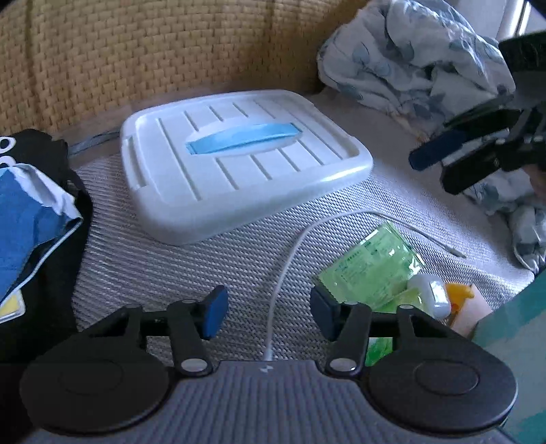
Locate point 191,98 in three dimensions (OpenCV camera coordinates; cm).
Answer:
(-9.9, -16.7, 28.6)

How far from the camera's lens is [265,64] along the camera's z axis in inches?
13.42

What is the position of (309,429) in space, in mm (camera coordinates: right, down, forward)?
(8, 39, 38)

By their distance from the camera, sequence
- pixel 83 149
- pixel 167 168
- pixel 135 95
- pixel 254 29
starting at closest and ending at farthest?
1. pixel 167 168
2. pixel 83 149
3. pixel 135 95
4. pixel 254 29

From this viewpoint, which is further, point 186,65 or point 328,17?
point 328,17

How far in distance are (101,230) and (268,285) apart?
0.470 feet

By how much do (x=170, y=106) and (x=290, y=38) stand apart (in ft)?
0.76

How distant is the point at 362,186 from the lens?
0.884 feet

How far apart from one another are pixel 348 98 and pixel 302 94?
0.09 metres

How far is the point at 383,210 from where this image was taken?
0.25m

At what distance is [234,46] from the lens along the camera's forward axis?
0.30 metres

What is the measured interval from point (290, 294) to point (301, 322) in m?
0.02

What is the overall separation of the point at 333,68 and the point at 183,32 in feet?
0.75

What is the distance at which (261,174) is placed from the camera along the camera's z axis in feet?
0.75

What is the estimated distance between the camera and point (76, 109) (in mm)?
219

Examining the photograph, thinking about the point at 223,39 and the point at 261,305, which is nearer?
the point at 261,305

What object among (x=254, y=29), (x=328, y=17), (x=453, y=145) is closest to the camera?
(x=453, y=145)

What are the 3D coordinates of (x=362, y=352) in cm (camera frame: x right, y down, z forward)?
(2.7, 3.6, 6.5)

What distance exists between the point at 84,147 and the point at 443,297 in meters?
0.41

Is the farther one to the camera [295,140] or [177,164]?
[295,140]

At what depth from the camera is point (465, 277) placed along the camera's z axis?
215 millimetres

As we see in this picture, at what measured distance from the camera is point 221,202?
7.77 inches

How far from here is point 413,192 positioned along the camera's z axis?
0.922 ft
